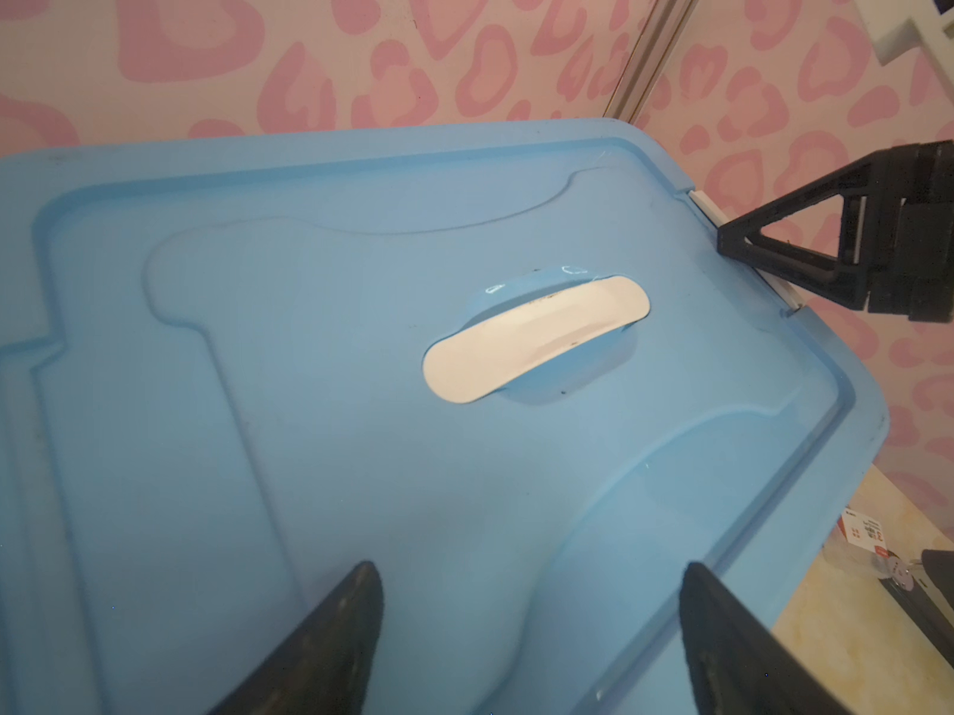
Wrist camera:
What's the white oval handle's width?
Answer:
About 24 millimeters.
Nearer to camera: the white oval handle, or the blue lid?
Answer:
The blue lid is closer.
